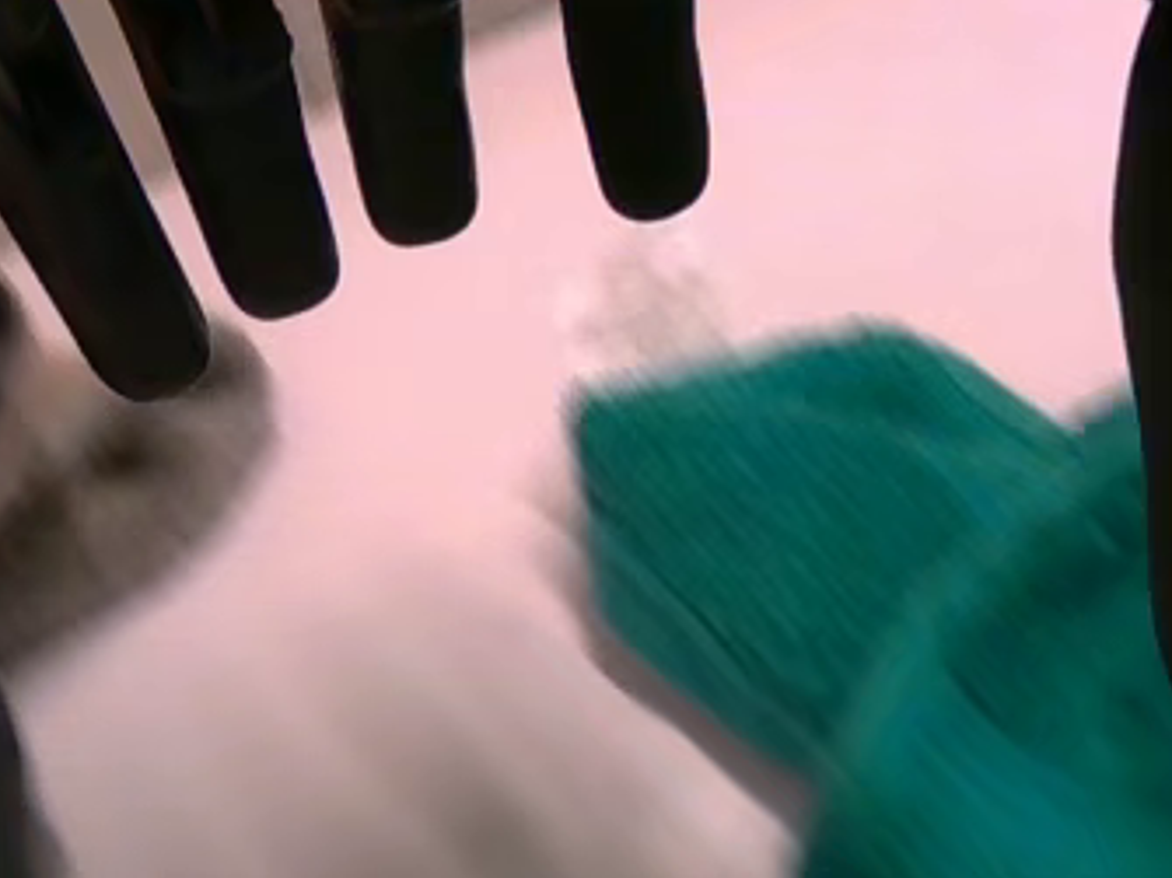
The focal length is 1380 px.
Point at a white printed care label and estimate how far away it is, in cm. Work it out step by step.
Location: (641, 320)
Opposite edges: (566, 332), (716, 286)
Size in the image = sqrt((716 - 566)^2 + (332 - 286)^2) = 157 px
Real size: about 4.5 cm
Depth = focal length * real size / size in the image = 1380 * 4.5 / 157 = 39.6 cm
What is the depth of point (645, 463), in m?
0.280
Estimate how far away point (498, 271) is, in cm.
44.7
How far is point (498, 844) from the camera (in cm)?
24.6
